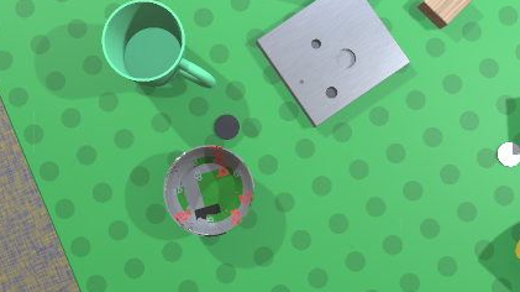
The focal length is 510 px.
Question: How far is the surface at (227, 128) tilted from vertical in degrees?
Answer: 90

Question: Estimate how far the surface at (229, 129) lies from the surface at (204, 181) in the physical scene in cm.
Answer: 5.7

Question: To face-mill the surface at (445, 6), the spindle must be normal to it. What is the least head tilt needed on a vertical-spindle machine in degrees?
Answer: 0

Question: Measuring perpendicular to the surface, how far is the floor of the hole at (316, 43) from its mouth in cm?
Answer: 1.1

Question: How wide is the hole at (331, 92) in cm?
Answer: 1.2

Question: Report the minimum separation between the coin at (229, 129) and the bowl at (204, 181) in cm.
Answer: 2.3

